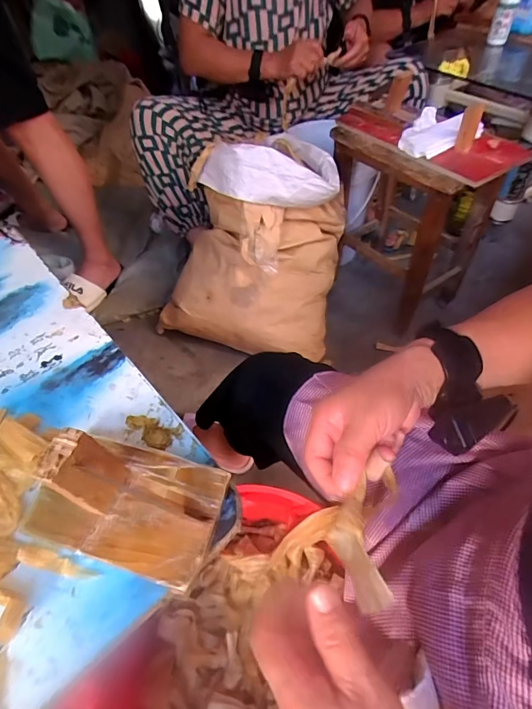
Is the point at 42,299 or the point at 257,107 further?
the point at 257,107

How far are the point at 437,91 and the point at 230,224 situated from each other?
0.812m

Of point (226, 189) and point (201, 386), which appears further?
point (201, 386)

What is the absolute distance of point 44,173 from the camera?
95.5cm

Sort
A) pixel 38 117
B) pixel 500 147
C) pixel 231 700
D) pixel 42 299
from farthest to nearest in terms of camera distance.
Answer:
1. pixel 38 117
2. pixel 500 147
3. pixel 42 299
4. pixel 231 700

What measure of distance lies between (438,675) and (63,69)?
234.9cm

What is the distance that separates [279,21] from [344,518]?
4.116 ft

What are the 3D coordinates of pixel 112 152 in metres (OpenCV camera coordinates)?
(-0.619, -0.812, 1.598)

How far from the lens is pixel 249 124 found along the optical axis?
114.3 cm

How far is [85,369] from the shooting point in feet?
1.411

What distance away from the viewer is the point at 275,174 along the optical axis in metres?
0.809

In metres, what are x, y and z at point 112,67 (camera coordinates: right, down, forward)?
(-0.610, -1.144, 1.581)

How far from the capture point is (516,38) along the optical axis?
115.2cm

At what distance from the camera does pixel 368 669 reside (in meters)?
0.214

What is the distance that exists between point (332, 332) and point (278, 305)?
9.84 inches

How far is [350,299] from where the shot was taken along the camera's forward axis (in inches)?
47.62

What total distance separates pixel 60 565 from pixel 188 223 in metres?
0.986

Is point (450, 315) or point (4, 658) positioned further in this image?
point (450, 315)

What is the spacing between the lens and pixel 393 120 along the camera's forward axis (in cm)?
83.8

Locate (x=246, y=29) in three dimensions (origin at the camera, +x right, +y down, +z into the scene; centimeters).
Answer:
(-5.0, -83.4, 101.7)

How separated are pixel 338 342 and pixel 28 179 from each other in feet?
3.485

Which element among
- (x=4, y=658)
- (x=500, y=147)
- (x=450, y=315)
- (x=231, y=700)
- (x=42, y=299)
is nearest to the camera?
(x=4, y=658)

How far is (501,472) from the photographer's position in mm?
358
